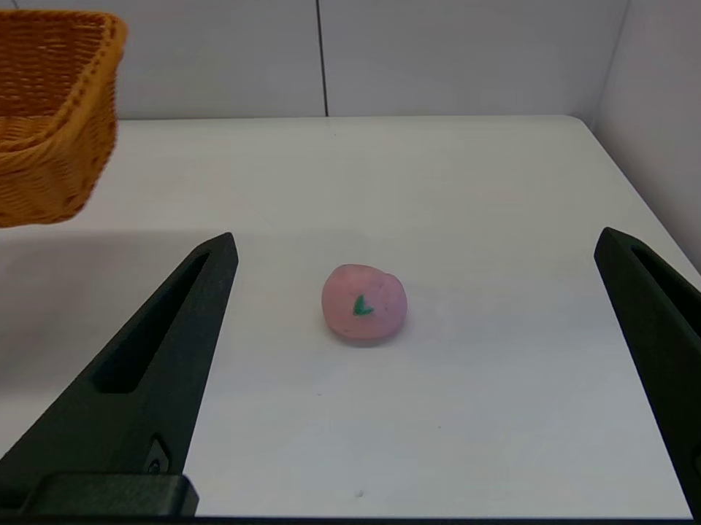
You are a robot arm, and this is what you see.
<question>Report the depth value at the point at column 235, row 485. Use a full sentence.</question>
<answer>From the look of it, the point at column 235, row 485 is 10.7 in from the camera.</answer>
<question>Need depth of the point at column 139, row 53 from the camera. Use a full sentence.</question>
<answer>The point at column 139, row 53 sits 24.2 in from the camera.</answer>
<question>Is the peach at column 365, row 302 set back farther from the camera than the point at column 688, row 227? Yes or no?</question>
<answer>No.</answer>
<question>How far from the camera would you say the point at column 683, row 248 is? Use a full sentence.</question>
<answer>The estimated depth of the point at column 683, row 248 from the camera is 16.9 in.</answer>
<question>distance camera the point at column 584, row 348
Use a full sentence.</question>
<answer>The point at column 584, row 348 has a depth from the camera of 12.8 in.</answer>
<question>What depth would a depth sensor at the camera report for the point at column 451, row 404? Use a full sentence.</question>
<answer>The distance from the camera to the point at column 451, row 404 is 11.8 in.</answer>
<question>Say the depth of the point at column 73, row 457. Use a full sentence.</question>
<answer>The distance between the lens and the point at column 73, row 457 is 2.6 in.</answer>
